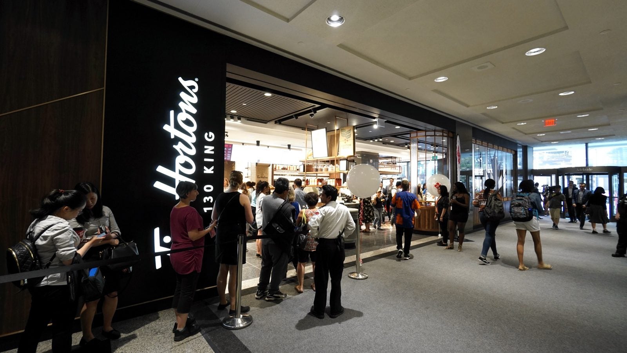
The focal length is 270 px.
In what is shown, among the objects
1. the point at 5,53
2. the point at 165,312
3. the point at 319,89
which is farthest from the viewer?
the point at 319,89

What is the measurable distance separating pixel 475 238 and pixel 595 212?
442 cm

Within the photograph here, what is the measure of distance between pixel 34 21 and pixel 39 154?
4.16ft

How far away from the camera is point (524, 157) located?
1367 centimetres

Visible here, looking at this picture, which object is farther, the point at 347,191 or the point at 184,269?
the point at 347,191

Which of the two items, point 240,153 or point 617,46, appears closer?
point 617,46

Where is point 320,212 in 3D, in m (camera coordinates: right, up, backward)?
(0.08, -0.42, -3.07)

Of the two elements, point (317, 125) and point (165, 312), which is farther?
point (317, 125)

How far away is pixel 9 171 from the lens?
2.42 meters

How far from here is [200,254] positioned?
8.69 ft

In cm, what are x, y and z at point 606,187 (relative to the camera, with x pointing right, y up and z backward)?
(1317, -50, -1198)

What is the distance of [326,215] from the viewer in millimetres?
3049

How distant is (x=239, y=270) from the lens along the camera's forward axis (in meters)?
2.82

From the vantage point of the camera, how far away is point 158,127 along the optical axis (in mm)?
3178

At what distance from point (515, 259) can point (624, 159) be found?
12.8 meters

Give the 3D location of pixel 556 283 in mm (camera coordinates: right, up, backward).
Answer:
(3807, -1672, -4168)

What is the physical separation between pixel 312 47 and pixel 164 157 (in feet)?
8.82

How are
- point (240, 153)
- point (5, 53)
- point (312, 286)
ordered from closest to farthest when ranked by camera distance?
point (5, 53) → point (312, 286) → point (240, 153)

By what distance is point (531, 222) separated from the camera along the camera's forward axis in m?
4.64

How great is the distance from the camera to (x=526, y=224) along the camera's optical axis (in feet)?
15.4

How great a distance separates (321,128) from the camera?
25.6ft

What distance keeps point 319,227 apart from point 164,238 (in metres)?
1.85

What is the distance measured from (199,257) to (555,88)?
25.4 ft
